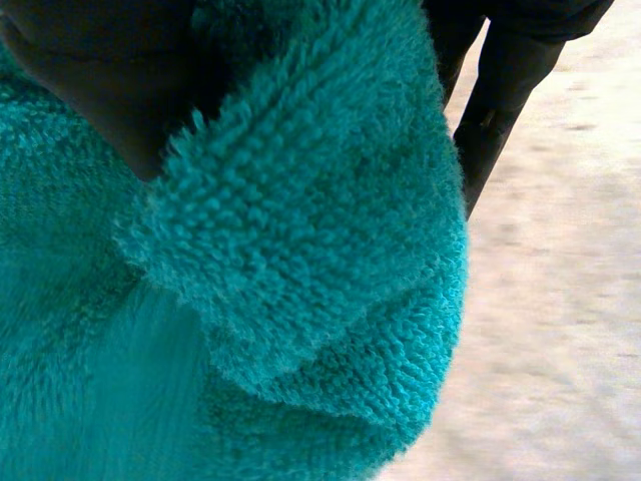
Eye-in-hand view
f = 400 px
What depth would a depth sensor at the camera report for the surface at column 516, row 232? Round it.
51 cm
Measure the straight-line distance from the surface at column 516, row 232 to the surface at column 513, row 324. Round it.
12 cm
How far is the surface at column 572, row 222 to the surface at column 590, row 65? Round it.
23 cm
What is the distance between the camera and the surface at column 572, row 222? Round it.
49 cm
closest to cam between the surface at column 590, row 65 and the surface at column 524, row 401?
the surface at column 524, row 401
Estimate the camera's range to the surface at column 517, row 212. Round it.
51 cm
